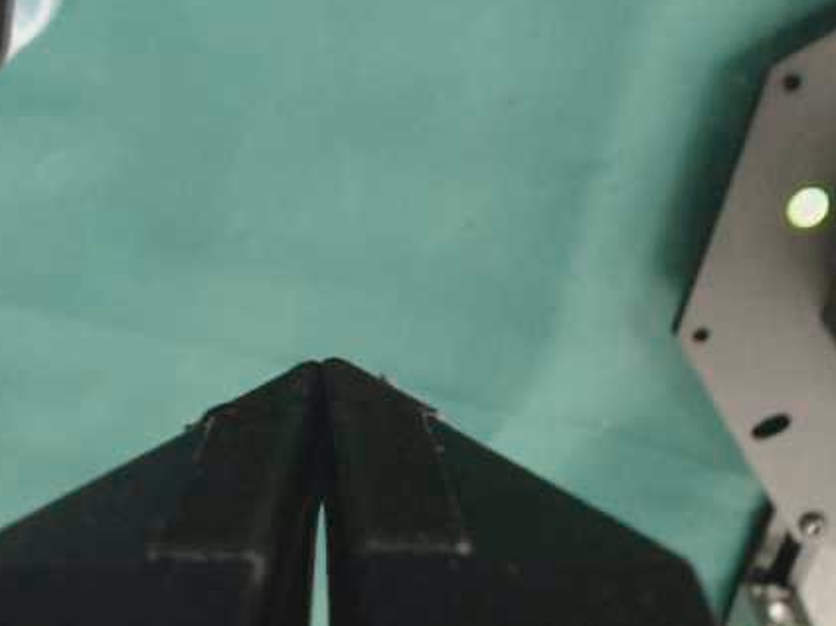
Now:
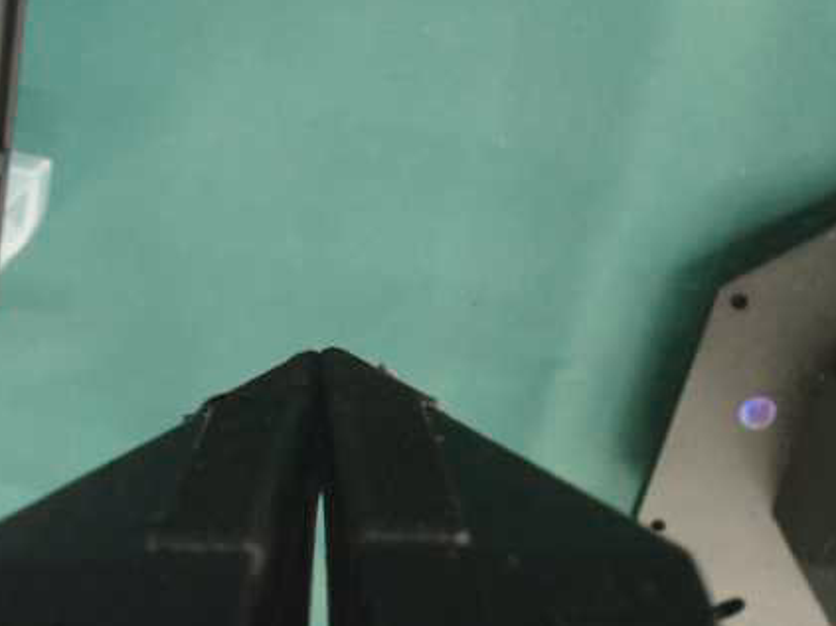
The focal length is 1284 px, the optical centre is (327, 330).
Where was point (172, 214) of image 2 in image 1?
[191, 6]
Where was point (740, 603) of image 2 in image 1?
[784, 420]
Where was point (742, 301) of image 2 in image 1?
[794, 82]
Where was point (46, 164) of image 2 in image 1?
out of view
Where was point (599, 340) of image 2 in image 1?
[641, 139]
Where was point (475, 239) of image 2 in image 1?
[510, 29]
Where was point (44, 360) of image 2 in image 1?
[58, 171]
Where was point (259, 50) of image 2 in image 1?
out of view
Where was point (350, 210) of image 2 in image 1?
out of view
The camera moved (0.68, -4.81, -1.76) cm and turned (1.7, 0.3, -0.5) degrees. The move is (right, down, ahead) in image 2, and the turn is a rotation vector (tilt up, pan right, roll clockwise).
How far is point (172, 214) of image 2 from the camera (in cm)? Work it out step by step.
In image 1: (191, 6)
Lens distortion: small
Without the rotation = (191, 6) rotated by (-1.7, -0.3, 0.5) degrees = (188, 45)
Parallax in y = 45 - 214 = -169 px
Pixels from centre = 45 - 330 = -285 px
Depth = (focal length * move down - pixels from centre * move ahead) / parallax = (1284 * (-4.81) - (-285) * (-1.76)) / (-169) = (-6176.04 - 501.6) / (-169) = -6677.64 / (-169) = 39.5 cm
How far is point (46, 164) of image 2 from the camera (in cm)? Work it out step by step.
In image 1: out of view, so can't triangulate
Estimated depth ≈ 38.7 cm
